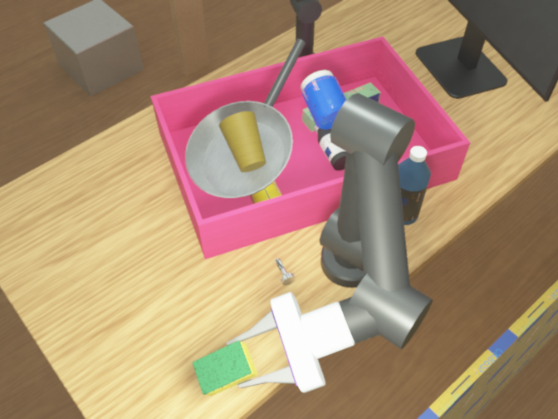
The depth of the pan at 217,157 is 130 cm.
Between the jar at 323,97 and the spot at pixel 388,189, the one that lies farther from the camera is the jar at 323,97.
The segment joining the pan at 217,157 and the bottle at 413,183 has a length of 43 cm.
The Euclidean distance from the jar at 323,97 to the spot at pixel 350,252 measures 40 cm.
The z-distance from the camera to the bottle at 413,183 is 116 cm.
The range from the camera to the spot at pixel 98,415 is 102 cm.
From where the picture was taken, the monitor at 517,39 is about 133 cm away.
